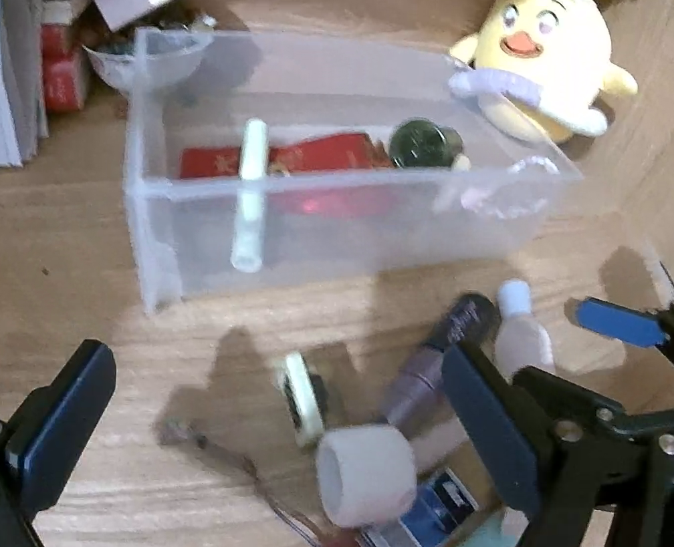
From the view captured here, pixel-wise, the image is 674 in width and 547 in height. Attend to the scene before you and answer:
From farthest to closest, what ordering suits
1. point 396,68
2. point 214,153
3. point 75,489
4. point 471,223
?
point 396,68 → point 214,153 → point 471,223 → point 75,489

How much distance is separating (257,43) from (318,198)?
15.5cm

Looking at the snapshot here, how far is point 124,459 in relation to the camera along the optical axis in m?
0.136

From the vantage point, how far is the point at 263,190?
0.144 meters

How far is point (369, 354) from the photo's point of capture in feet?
0.654

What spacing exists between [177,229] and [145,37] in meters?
0.153

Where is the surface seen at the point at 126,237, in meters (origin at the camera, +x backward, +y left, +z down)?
(-0.202, 0.114, -0.018)

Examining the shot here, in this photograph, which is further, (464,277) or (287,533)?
(464,277)

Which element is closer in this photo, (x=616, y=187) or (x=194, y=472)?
(x=194, y=472)

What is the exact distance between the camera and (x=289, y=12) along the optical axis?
33.6 cm

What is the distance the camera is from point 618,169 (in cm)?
37.5

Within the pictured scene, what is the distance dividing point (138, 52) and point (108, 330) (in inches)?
6.00

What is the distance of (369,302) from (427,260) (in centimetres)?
4.9

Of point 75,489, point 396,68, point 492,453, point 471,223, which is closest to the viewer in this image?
point 492,453

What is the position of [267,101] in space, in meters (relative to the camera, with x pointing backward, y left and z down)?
(-0.283, 0.050, -0.127)

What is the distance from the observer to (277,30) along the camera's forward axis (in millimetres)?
348

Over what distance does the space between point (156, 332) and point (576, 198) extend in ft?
1.281

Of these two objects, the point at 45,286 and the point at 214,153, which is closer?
the point at 45,286

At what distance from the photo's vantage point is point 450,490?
156mm

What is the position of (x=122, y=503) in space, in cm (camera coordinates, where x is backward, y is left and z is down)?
(-12.5, 7.8, 9.2)

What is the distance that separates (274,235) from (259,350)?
0.055 m

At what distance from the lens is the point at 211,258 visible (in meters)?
0.169

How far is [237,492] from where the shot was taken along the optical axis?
0.468ft
